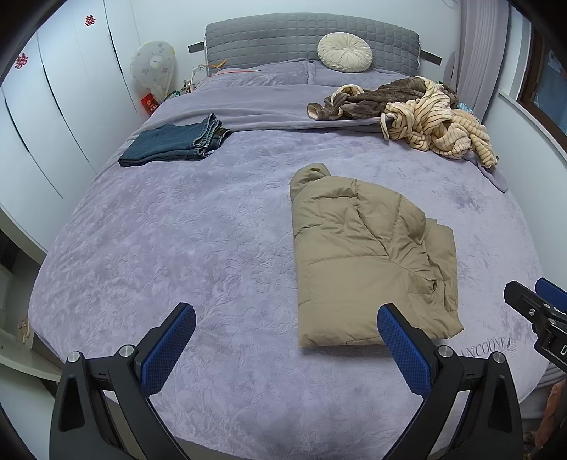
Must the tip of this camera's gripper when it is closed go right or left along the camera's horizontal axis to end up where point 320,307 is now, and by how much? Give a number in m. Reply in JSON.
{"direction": "right", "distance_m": 0.049}

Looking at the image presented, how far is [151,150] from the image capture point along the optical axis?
64.0 centimetres

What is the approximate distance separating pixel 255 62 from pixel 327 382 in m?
1.79

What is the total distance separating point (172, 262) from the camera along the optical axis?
42.9 cm

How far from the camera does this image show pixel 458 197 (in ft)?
1.63

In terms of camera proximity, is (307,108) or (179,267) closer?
(179,267)

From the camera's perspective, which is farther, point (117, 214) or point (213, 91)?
point (213, 91)

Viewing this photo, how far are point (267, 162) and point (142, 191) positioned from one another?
39.2 cm

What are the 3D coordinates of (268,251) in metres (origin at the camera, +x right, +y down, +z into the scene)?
(-0.033, 0.020, 0.440)

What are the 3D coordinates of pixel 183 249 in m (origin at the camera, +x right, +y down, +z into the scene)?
(-0.223, 0.019, 0.444)

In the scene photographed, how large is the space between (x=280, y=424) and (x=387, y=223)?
14.13 inches

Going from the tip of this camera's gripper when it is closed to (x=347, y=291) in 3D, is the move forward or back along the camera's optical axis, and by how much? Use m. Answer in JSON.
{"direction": "forward", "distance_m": 0.154}

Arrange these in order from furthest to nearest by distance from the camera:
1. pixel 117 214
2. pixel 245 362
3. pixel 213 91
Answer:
pixel 213 91
pixel 117 214
pixel 245 362

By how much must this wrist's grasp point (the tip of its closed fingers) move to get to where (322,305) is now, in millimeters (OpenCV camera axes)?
(52, 53, 158)

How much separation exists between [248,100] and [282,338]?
969 millimetres

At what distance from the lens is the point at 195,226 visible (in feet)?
1.55

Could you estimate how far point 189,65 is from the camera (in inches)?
54.46

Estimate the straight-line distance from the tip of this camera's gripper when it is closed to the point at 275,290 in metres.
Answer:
0.27

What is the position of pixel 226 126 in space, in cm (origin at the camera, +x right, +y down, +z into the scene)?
(-21.8, -43.0, 72.2)

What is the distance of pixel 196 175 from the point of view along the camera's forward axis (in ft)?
1.83

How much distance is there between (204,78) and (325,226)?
1.76 meters

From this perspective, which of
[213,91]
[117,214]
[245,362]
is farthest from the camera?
[213,91]

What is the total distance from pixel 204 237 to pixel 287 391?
0.35 metres

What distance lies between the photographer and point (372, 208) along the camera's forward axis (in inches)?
13.28

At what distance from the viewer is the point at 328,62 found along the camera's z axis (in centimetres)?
103.4

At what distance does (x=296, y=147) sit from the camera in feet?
2.08

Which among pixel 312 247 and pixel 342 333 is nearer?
pixel 342 333
